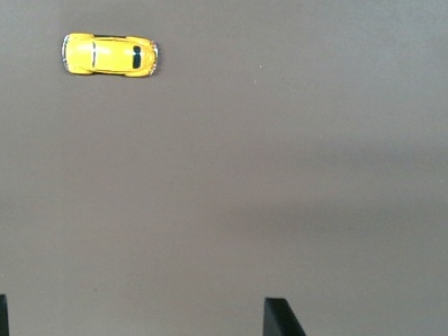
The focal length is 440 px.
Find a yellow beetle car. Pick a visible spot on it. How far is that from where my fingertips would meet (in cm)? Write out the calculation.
Where the fingertips would meet: pixel (139, 307), depth ≈ 16.4 cm
Yellow beetle car: pixel (89, 53), depth ≈ 50.2 cm
Ahead = object depth - fingertip depth = 50.2 - 16.4 = 33.8 cm
Right of the fingertips ≈ -8.0 cm
Down from the fingertips ≈ -16.9 cm
Straight-line distance = sqrt(ahead^2 + right^2 + down^2) = sqrt(33.8^2 + (-8.0)^2 + (-16.9)^2) = 38.6 cm
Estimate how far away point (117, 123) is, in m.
0.55
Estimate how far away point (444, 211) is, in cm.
56.6
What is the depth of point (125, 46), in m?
0.50
